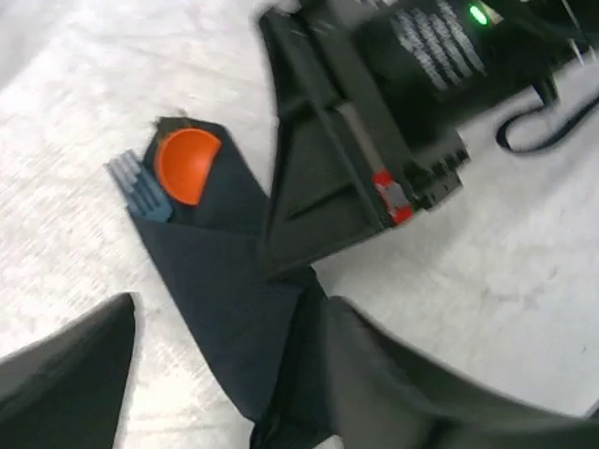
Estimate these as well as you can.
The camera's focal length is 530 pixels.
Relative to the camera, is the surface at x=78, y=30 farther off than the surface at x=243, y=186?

yes

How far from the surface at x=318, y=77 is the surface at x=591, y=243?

7.5 inches

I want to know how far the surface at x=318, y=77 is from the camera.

7.9 inches

